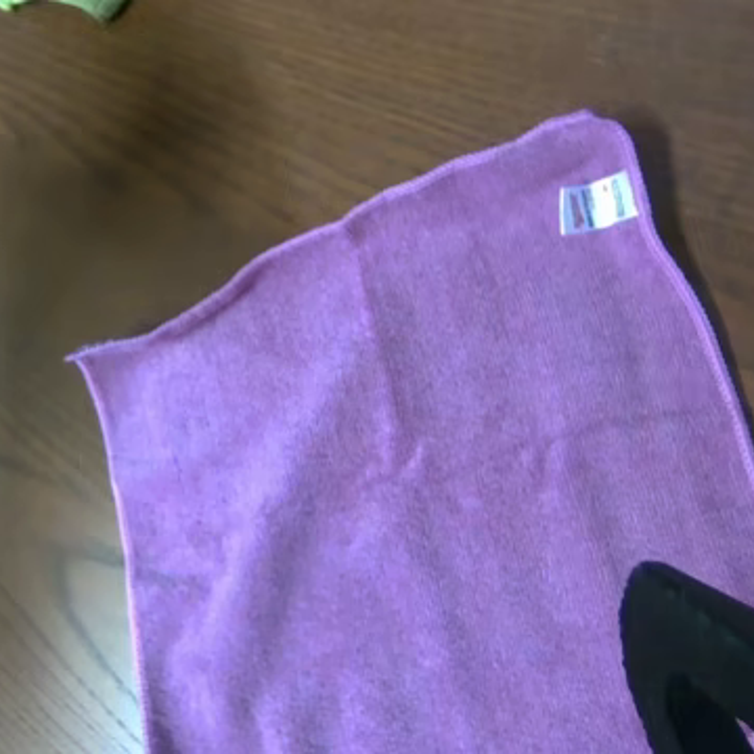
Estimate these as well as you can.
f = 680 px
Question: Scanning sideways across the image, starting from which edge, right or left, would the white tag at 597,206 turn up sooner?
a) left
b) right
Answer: b)

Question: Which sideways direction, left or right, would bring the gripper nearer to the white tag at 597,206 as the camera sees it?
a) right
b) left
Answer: a)

